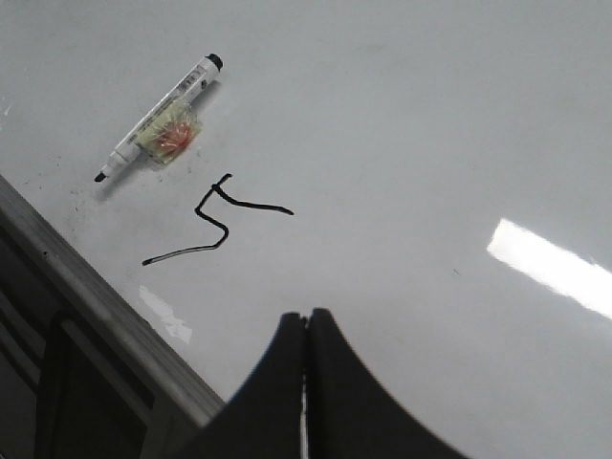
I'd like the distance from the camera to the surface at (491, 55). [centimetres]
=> 33.3 centimetres
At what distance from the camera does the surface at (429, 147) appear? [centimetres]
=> 31.3 centimetres
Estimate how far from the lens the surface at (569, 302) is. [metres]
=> 0.252 metres
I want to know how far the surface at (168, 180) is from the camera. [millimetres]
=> 356 millimetres
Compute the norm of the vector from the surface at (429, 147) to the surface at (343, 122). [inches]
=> 2.6 inches
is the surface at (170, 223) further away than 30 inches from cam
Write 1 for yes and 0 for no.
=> 0
